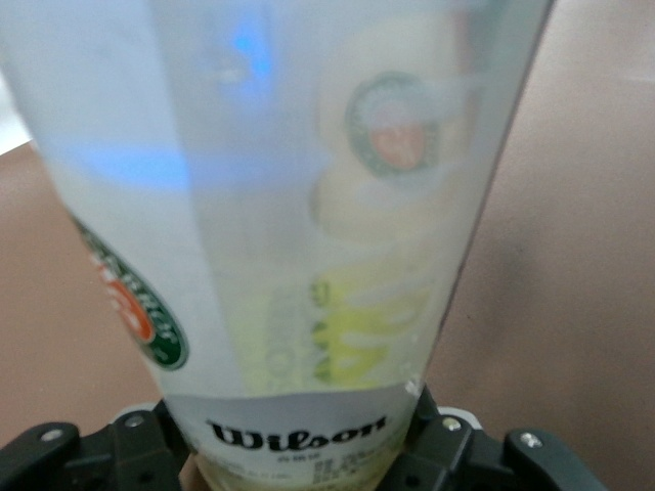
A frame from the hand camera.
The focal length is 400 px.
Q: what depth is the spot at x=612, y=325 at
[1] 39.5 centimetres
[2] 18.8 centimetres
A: [2]
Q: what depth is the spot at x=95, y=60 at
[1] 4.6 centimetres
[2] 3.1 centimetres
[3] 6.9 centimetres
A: [1]
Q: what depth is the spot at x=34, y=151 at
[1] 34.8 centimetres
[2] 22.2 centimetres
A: [1]
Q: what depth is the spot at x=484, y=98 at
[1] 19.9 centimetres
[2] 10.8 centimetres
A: [2]
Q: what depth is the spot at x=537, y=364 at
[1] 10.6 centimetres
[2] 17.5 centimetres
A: [2]
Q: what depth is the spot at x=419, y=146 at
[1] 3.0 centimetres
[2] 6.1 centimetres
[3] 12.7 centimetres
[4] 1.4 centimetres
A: [2]
